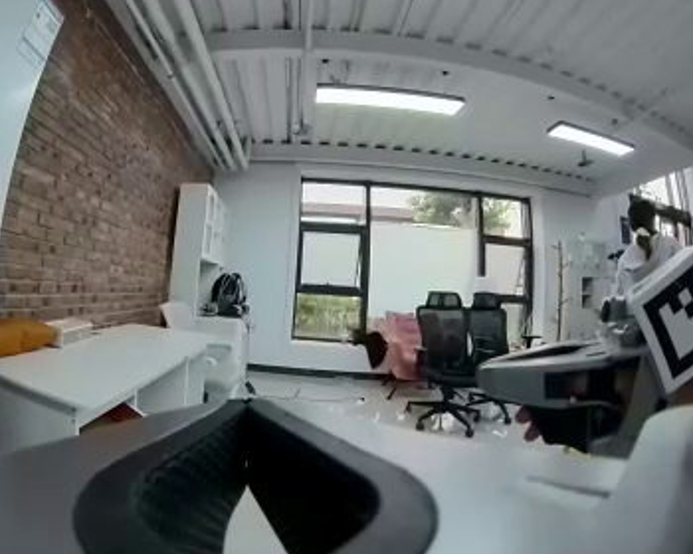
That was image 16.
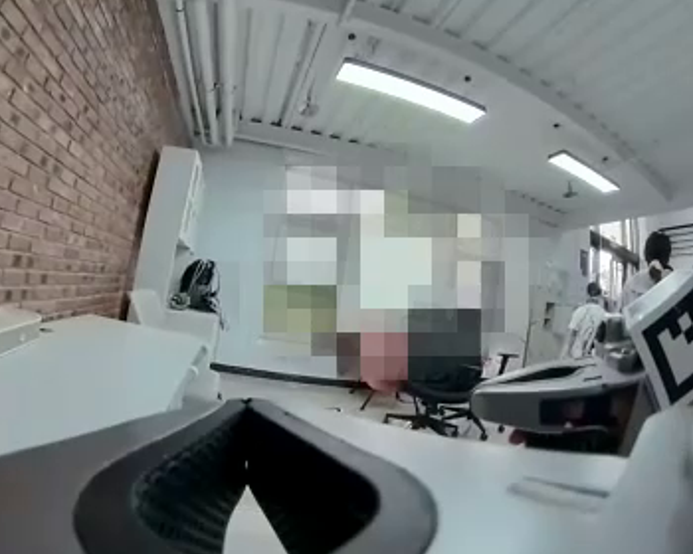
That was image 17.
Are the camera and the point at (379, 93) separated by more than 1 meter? Yes
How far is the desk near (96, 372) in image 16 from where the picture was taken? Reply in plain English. Approximately 0.69 meters.
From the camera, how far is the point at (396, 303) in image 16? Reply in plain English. About 4.18 meters.
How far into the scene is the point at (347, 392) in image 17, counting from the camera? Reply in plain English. 3.32 meters from the camera.
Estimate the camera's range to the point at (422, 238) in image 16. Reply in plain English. It's roughly 4.33 meters from the lens.
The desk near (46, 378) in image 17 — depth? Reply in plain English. Looks like 0.42 meters.
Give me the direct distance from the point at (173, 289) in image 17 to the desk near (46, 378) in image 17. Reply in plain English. Somewhere around 2.03 meters.
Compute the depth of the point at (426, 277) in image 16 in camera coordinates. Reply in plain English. I'd estimate 4.31 meters.
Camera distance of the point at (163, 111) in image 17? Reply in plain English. 1.68 meters from the camera.
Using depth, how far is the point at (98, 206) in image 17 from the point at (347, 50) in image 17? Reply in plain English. About 2.12 meters, straight-line.
